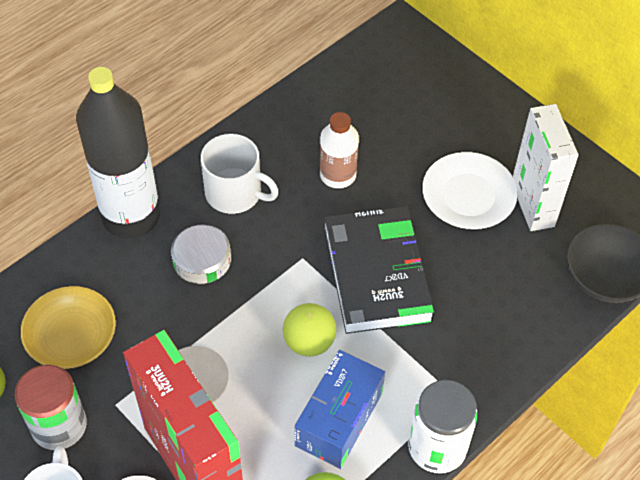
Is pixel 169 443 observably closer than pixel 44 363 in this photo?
Yes

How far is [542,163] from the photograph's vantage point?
1606 millimetres

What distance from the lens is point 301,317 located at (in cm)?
154.9

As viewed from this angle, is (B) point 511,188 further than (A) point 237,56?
No

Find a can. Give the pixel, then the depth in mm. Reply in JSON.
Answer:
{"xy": [51, 406], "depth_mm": 1426}

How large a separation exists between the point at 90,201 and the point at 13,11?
0.696m

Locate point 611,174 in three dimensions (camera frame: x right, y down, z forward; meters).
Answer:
(0.453, -0.102, 1.773)

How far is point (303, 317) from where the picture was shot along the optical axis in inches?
60.96

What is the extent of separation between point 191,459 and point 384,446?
1.111 feet

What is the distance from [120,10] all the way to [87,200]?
0.641 m

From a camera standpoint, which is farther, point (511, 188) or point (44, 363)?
point (511, 188)

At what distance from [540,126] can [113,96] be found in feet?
1.927

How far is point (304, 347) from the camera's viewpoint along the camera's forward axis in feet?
5.075

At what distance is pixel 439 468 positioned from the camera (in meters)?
1.481

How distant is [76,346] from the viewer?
1.592 metres

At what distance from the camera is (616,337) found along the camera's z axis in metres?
2.091

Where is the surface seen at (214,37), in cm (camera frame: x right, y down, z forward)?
(-28.6, -54.8, 309.2)

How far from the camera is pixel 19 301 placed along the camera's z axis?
1635 mm

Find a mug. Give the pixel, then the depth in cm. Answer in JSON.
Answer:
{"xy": [230, 164], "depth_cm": 175.7}
